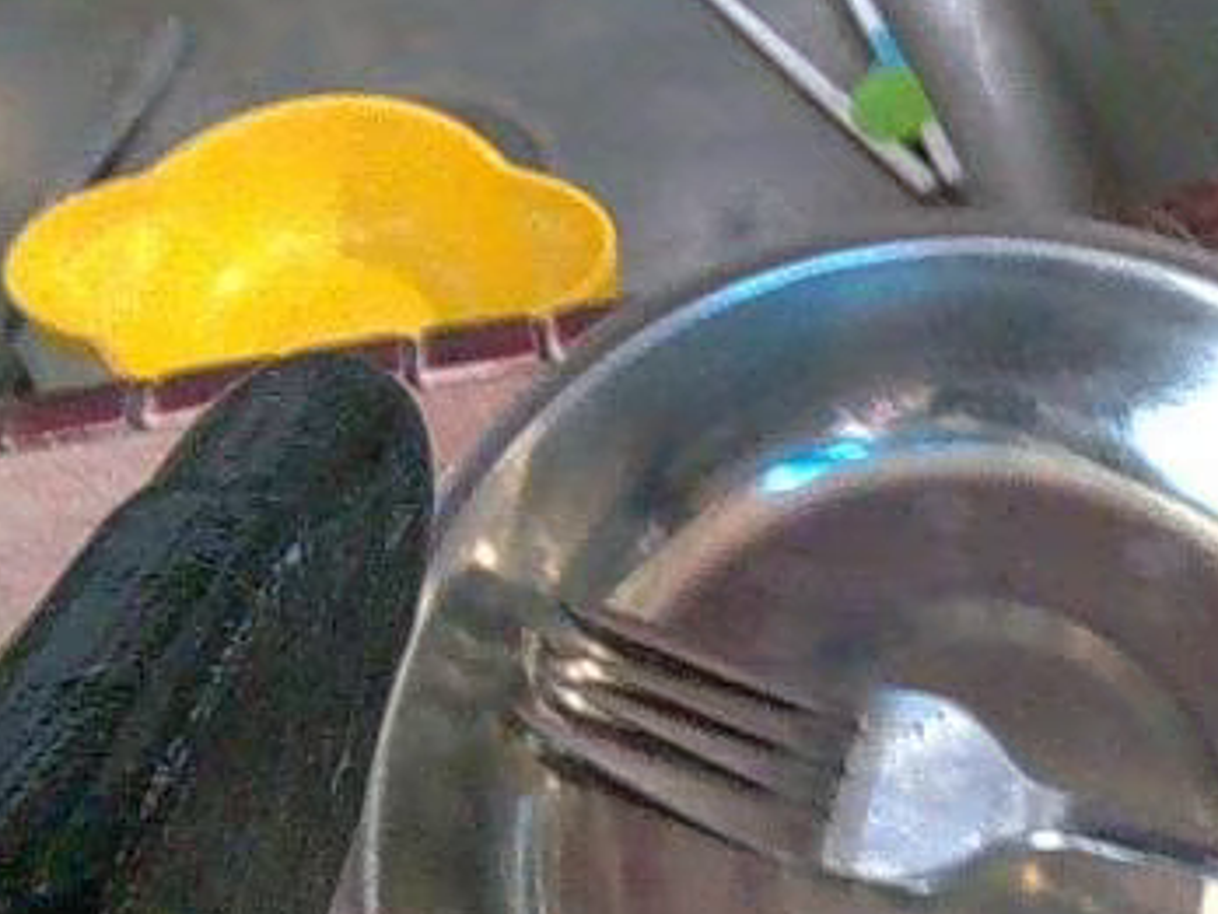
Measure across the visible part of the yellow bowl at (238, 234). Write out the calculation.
Actual span ≈ 13.8 cm
Opposite edges: (6, 272), (566, 182)
Span in the image = √((566 - 6)² + (272 - 182)²) = 567 px
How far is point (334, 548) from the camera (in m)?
0.082
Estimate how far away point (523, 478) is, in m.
0.170
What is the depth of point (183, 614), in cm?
7.0
